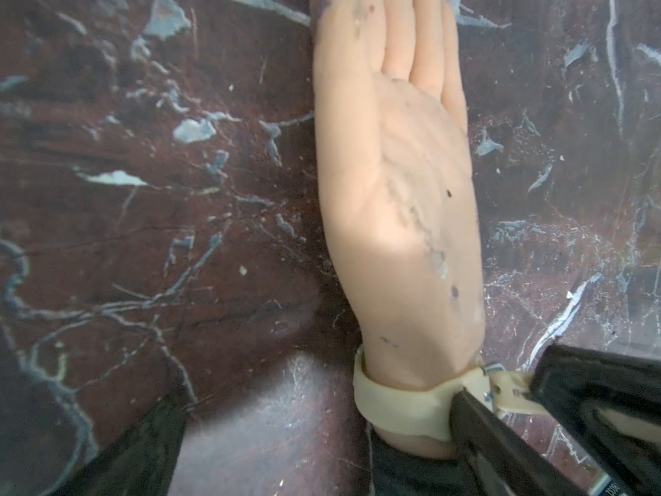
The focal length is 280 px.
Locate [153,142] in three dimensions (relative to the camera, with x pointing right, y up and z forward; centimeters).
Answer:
(-5.7, 3.1, 8.5)

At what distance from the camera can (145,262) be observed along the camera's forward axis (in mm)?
87

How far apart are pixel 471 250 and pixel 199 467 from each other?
0.13m

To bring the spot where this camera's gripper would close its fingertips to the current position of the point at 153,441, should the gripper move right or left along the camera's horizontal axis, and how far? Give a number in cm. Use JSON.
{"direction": "left", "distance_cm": 4.4}

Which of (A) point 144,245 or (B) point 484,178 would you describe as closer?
(A) point 144,245

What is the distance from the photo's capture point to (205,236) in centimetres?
9.5

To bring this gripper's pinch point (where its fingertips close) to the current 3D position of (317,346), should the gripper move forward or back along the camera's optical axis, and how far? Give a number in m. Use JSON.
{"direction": "forward", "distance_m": 0.027}

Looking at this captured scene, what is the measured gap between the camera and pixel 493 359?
189mm

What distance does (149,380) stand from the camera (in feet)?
0.29

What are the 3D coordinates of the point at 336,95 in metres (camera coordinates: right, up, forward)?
(0.001, 0.041, 0.081)

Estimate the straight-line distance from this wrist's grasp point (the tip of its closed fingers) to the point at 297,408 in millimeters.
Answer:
29

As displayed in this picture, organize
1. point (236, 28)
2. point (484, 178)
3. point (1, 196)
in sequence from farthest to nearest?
point (484, 178), point (236, 28), point (1, 196)

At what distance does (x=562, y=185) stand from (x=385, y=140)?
0.655 feet

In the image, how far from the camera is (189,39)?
0.09 m

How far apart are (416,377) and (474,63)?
156 mm

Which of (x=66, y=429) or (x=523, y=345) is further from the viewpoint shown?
(x=523, y=345)

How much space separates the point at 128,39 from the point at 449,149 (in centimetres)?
11.2

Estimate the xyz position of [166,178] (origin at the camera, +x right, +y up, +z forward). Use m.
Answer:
(-0.054, 0.021, 0.087)

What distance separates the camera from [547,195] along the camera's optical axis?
204 mm

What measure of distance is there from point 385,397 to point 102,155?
11.8 cm

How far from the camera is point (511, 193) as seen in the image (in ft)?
0.60

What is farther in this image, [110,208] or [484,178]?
[484,178]

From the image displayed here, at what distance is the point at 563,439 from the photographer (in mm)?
252

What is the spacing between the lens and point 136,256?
0.279ft

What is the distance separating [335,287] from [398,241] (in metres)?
0.05

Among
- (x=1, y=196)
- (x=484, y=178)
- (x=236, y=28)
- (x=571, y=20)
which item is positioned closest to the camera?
(x=1, y=196)

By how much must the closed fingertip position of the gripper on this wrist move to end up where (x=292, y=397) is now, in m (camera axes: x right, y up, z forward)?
(-0.010, -0.009, 0.022)
